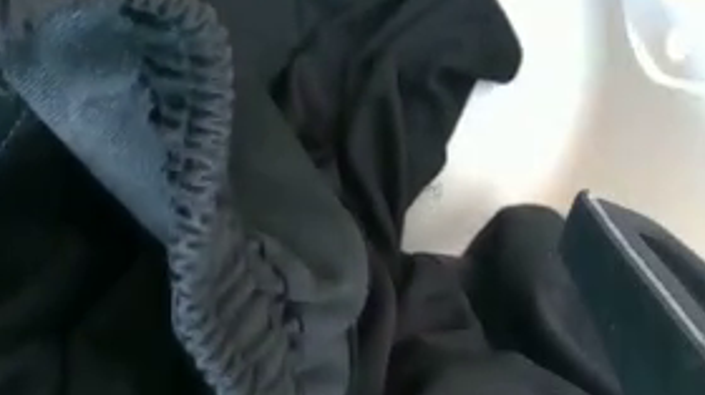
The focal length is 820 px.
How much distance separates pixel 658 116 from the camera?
1.554 feet

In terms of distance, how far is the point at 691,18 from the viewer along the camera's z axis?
1.509ft

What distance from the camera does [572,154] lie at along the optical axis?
0.500m

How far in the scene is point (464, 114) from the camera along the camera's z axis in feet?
1.608

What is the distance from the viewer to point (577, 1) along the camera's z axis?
50.1 centimetres

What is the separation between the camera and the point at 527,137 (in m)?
0.502

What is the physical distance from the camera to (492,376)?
239mm

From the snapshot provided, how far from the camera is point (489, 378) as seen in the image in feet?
0.780

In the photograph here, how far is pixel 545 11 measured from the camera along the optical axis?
19.78 inches
